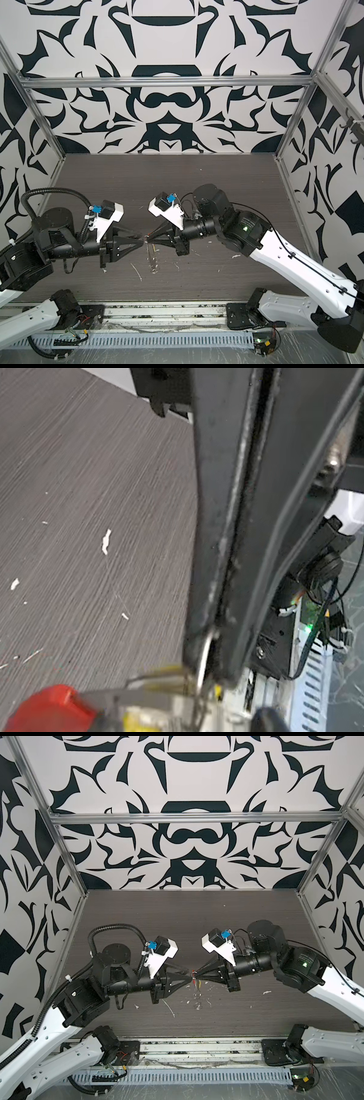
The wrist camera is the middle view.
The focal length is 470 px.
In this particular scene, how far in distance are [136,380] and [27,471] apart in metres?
0.449

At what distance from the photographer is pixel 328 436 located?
0.344 ft

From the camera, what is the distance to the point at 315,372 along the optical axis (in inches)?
4.15

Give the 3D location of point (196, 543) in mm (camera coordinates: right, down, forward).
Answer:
(4, -2, 109)

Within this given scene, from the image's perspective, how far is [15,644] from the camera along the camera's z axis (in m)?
0.450

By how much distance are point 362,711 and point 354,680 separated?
0.103 ft

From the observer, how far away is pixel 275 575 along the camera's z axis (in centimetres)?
12.4

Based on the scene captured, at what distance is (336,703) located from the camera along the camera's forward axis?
0.523 m

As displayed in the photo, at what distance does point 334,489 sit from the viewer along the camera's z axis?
144 millimetres

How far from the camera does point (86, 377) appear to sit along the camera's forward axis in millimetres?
723

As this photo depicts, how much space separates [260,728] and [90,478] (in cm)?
54.1

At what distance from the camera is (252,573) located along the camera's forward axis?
0.106m

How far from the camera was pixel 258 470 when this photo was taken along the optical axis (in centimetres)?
10.7

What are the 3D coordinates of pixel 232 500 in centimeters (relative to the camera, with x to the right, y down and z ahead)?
(1.2, -1.1, 10.9)

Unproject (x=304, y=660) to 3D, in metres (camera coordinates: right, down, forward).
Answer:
(0.128, 0.101, 0.509)
